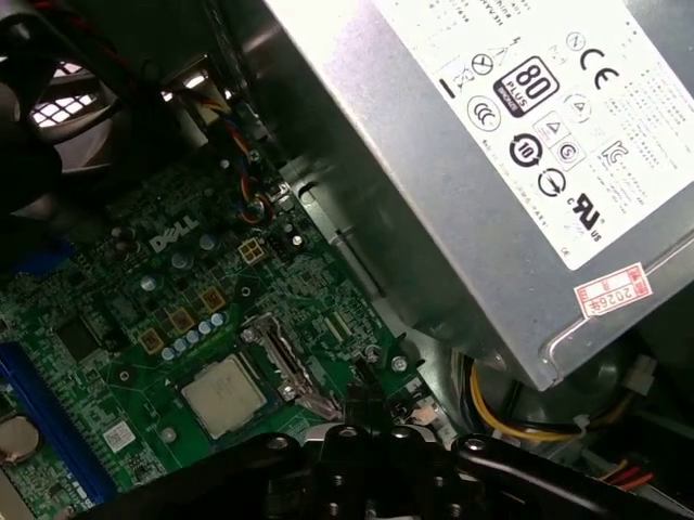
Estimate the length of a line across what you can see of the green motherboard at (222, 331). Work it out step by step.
True span ≈ 16.1 cm
Endpoints: (82, 435), (332, 251)
Span in the image = √((332 - 82)² + (435 - 251)²) = 310 px
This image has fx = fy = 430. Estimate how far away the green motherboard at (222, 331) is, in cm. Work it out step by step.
Depth = focal length · true span / span in the image = 430 · 16.1 / 310 = 22.3 cm
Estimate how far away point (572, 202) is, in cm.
8.7
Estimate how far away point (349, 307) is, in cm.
22.8
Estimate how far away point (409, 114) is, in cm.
8.6
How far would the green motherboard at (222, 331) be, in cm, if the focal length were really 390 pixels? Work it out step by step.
Depth = focal length · true span / span in the image = 390 · 16.1 / 310 = 20.3 cm
